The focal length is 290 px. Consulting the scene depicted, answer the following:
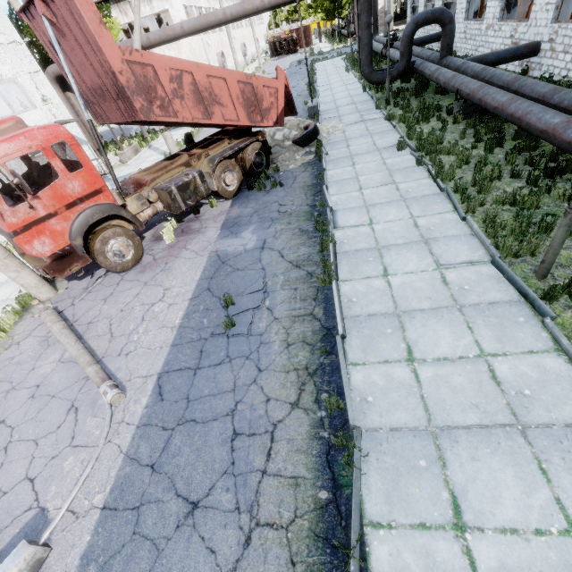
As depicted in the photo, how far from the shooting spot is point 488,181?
751cm

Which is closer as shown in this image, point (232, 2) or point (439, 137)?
point (439, 137)

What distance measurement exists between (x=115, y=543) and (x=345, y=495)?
291cm

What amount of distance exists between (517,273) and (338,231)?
3801 millimetres

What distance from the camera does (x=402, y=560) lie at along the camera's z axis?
9.52 ft

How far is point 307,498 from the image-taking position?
11.3ft

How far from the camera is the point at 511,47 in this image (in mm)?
12492

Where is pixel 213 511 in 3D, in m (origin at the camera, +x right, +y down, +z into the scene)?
(-0.91, 2.82, 3.57)

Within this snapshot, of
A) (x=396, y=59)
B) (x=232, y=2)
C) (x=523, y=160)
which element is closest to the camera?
(x=523, y=160)

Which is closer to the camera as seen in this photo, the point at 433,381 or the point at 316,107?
the point at 433,381

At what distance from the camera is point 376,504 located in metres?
3.27

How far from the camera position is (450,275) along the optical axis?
18.0ft

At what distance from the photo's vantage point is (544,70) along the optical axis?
11.8 metres

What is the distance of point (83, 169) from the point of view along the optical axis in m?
6.71

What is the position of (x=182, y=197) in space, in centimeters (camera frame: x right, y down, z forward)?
(-312, -269, 866)

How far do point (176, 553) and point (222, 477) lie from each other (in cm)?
86

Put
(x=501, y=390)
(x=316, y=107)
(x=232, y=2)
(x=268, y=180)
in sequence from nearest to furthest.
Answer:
(x=501, y=390) < (x=268, y=180) < (x=316, y=107) < (x=232, y=2)

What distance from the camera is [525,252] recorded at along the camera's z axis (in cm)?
546

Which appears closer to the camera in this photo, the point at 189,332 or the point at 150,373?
the point at 150,373

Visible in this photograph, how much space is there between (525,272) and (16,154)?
1014cm

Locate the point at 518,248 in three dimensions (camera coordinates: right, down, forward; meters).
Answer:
(4.32, -0.70, 5.30)

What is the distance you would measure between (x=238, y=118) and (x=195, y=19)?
8.94 metres

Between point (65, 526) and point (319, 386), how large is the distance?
3.89 metres
